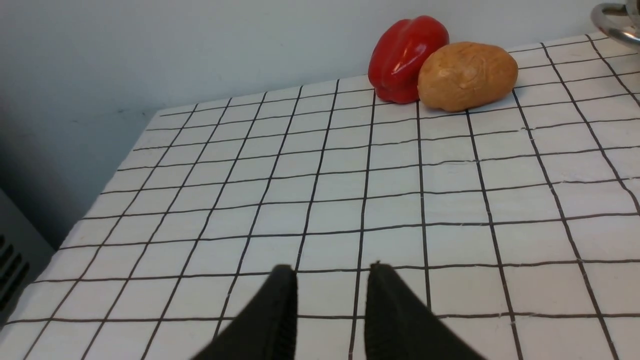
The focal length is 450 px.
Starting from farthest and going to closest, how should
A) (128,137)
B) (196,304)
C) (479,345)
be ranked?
(128,137) > (196,304) > (479,345)

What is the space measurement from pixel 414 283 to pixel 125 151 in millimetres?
504

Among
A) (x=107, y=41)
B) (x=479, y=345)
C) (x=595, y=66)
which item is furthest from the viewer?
(x=107, y=41)

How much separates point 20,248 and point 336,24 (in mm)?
481

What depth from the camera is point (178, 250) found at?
1.216ft

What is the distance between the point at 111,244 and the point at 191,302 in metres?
0.12

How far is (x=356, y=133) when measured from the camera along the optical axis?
17.80 inches

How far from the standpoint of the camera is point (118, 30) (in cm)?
53.8

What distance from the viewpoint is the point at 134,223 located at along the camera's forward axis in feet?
1.35

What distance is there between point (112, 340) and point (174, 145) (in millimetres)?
253

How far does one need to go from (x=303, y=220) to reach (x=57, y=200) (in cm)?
53.7

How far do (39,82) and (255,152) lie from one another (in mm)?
337

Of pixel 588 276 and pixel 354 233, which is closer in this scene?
pixel 588 276

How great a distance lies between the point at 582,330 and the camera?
0.25m

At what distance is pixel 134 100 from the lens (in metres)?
0.60

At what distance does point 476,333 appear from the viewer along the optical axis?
26.0 cm

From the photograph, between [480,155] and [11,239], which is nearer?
[480,155]

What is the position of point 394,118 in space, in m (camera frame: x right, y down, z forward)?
(0.073, -0.069, 0.461)

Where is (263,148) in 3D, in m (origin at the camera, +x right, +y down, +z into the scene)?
(-0.061, -0.039, 0.468)

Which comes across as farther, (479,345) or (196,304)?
(196,304)

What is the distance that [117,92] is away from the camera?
591 mm

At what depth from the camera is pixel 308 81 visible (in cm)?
56.7

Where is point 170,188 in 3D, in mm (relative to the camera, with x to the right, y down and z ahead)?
(-149, 2, 444)
